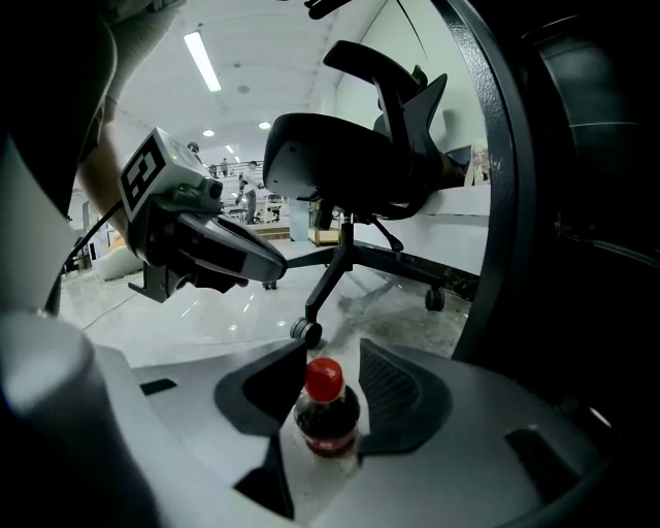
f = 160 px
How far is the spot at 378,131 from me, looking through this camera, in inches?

29.0 in

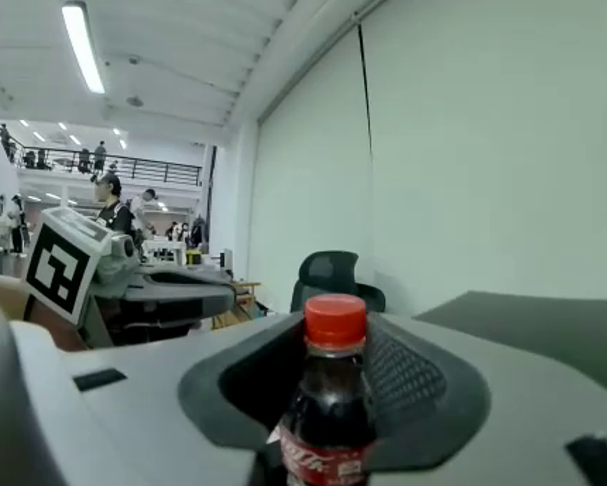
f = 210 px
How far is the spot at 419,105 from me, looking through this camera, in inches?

26.6 in

